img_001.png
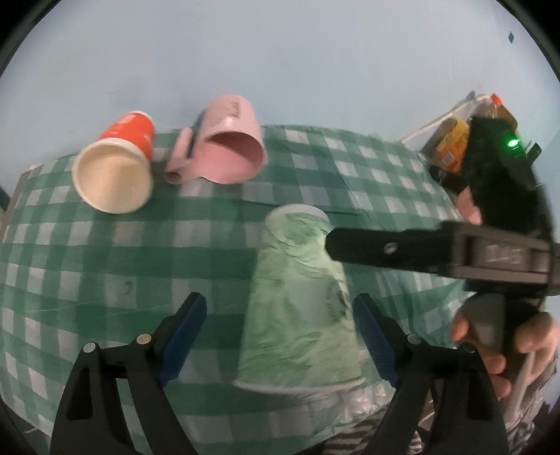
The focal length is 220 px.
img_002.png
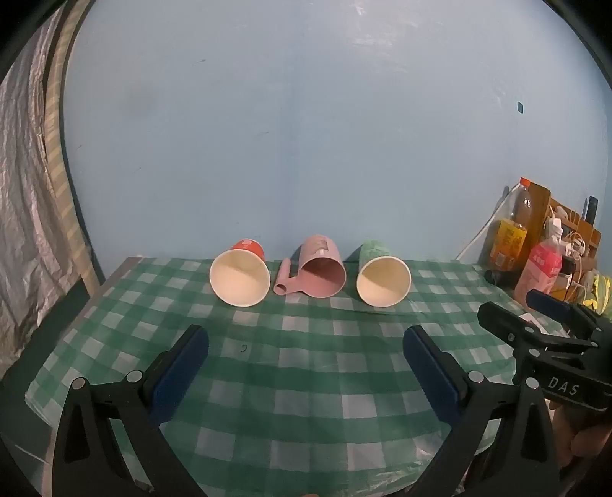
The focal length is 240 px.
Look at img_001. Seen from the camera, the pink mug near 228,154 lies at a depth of 0.236 m.
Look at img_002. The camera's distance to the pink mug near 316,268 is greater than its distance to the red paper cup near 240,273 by 0.057 m.
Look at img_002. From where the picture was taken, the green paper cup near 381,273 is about 0.376 m away.
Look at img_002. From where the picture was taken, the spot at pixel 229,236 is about 0.440 m away.
